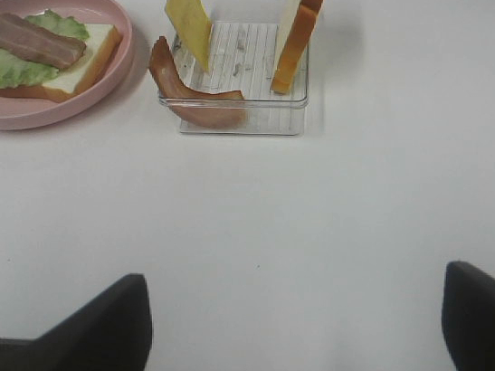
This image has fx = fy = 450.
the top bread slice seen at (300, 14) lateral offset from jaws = right: 0.6in
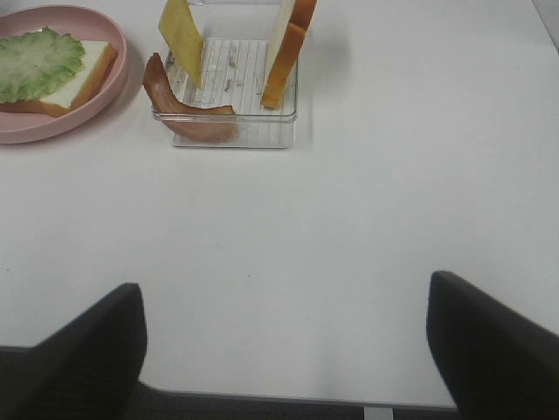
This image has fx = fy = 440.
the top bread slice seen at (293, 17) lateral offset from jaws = right: 0.7in
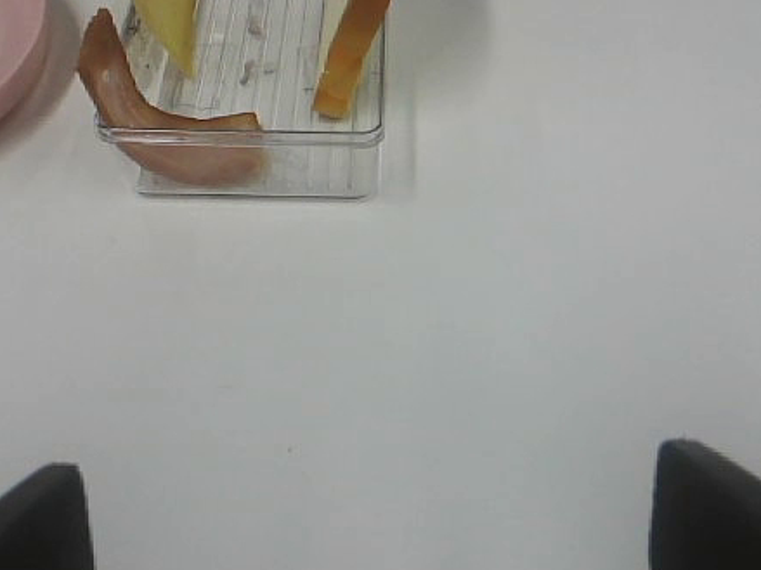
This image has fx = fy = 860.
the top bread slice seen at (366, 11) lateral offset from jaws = right: 0.4in
